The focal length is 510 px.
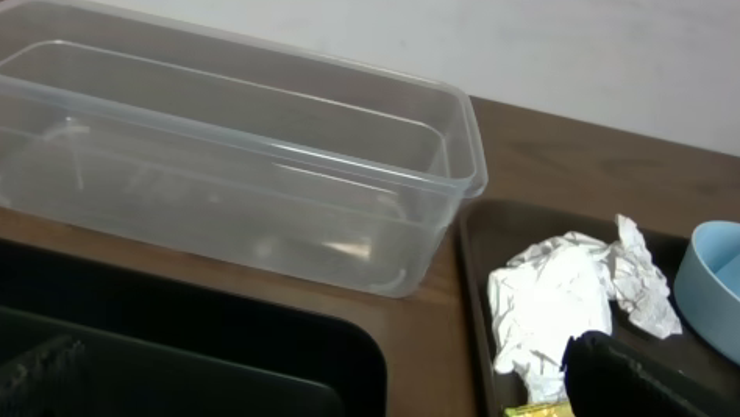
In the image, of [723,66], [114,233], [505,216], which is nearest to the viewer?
[114,233]

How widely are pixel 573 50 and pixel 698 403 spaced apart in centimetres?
55.1

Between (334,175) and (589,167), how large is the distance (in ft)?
1.150

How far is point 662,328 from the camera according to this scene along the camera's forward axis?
0.324 m

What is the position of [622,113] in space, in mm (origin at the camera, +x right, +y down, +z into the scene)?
(286, -109, 598)

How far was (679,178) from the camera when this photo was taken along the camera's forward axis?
54.6 cm

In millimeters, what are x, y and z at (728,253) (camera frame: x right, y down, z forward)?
(255, 32, 386)

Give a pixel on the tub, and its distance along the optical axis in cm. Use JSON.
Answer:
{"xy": [197, 150], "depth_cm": 25.3}

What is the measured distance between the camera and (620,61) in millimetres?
562

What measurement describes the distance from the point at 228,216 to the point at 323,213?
0.055 meters

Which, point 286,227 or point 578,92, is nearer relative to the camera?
point 286,227

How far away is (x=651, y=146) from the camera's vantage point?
59.5 centimetres

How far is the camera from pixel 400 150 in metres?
0.383

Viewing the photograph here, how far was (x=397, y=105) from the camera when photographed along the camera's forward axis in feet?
1.194

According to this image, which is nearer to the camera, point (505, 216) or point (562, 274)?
point (562, 274)

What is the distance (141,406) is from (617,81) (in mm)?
563

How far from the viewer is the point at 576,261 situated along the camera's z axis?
12.25 inches

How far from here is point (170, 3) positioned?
1.726 feet

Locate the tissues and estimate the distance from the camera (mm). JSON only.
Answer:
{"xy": [556, 299], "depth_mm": 308}
